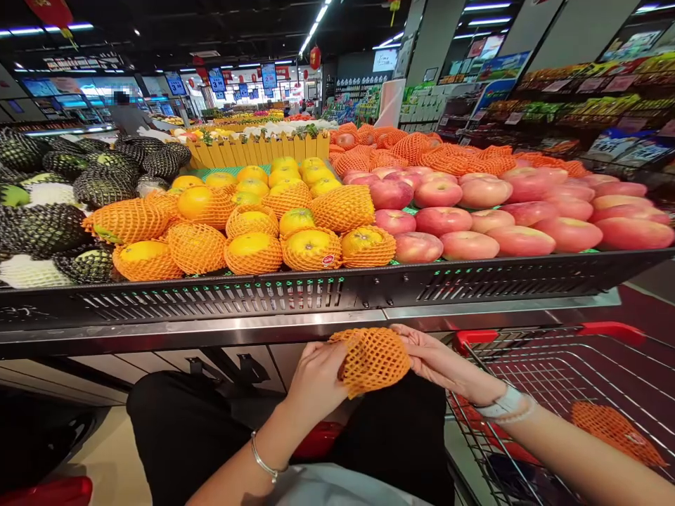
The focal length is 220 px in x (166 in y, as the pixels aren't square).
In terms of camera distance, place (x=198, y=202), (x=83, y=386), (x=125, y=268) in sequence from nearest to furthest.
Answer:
(x=125, y=268)
(x=198, y=202)
(x=83, y=386)

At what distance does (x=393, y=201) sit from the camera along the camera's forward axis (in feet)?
1.52

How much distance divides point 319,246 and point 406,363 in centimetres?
23.1

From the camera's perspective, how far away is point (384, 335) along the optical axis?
0.31 meters

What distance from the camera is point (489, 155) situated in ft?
2.44

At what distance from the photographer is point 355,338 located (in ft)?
0.92

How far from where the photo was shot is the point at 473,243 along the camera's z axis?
0.39 metres

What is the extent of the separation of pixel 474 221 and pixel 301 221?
0.33 meters

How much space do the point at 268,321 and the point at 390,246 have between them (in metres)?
0.73

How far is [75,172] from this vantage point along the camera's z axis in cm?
36.7

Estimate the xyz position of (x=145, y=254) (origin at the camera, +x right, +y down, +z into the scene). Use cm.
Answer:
(-27.0, 0.2, 26.4)

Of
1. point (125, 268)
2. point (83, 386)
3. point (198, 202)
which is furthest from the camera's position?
point (83, 386)

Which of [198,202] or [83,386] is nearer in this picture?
[198,202]

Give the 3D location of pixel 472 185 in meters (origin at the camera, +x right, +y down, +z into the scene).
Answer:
(0.261, -0.179, 0.516)

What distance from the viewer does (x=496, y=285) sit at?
1.504 feet

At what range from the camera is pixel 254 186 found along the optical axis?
0.47m

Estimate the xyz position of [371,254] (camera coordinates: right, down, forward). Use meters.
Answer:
(0.043, 0.003, 0.323)

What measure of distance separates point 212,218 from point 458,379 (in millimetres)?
455

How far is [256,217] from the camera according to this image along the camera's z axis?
336 mm

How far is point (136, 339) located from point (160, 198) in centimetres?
111.1

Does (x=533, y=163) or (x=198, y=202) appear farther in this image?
(x=533, y=163)

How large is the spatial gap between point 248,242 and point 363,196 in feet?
0.58
